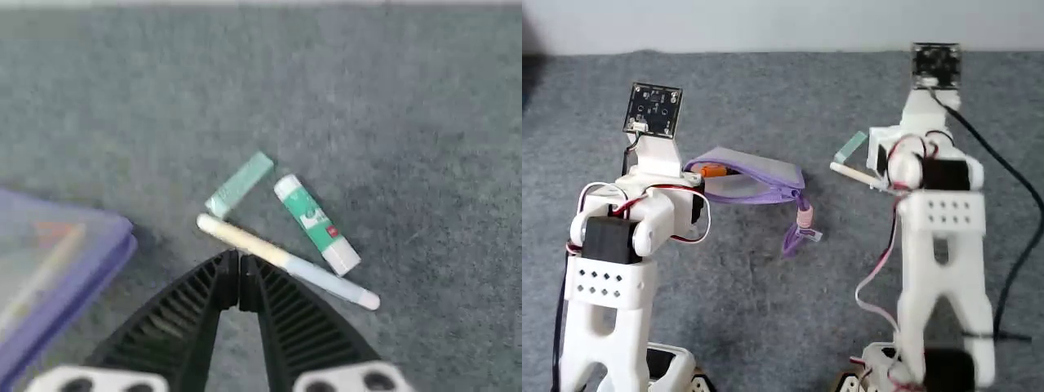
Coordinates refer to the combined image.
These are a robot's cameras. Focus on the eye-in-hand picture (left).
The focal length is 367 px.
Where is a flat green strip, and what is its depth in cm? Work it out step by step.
Position in the image: (239, 184)
Opposite edges: (211, 213), (267, 157)
Apparent size = sqrt((267 - 211)**2 + (213 - 157)**2) = 79 px
Actual size ~ 6.8 cm
Distance = focal length * actual size / apparent size = 367 * 6.8 / 79 = 31.6 cm
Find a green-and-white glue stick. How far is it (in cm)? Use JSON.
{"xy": [316, 222], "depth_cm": 27.2}
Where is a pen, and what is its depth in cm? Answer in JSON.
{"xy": [285, 260], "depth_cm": 27.2}
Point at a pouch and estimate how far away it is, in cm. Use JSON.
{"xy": [57, 261], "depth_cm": 27.6}
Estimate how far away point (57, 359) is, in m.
0.252
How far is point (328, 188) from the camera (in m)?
0.303
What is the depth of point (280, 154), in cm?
31.5
